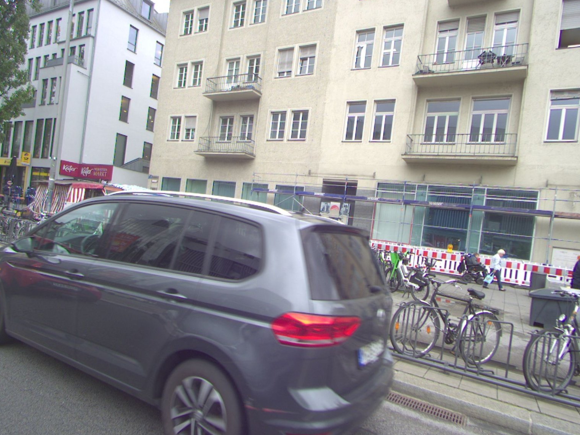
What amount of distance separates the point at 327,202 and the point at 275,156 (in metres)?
4.67

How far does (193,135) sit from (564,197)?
26495 mm

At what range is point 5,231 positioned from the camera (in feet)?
35.3

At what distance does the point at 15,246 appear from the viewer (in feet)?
29.9

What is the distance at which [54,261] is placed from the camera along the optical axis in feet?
27.1

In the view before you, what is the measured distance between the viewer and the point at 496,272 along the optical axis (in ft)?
46.2

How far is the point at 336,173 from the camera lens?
21608mm

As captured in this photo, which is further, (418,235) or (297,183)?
(297,183)

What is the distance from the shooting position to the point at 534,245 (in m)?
16.4

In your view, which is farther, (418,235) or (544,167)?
(418,235)

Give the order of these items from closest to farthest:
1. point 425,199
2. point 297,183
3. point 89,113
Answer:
point 425,199 < point 297,183 < point 89,113

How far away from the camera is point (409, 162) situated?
64.2 ft

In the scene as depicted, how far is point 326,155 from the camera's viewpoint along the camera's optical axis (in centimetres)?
2206

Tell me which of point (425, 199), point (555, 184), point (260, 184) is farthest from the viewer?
point (260, 184)

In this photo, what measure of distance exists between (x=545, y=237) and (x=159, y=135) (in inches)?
1023

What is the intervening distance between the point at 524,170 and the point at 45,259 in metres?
18.4

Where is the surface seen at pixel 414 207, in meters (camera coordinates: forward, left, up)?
(19.71, -6.51, 0.49)

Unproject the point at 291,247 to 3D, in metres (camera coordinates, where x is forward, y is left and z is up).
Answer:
(2.20, -0.01, -0.17)

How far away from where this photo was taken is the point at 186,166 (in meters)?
27.7

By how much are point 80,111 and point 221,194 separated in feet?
58.2

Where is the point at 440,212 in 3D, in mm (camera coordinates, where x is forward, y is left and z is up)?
(18442, -7345, 215)

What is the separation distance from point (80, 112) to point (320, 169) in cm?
2454

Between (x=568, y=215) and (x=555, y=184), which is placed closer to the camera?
(x=568, y=215)
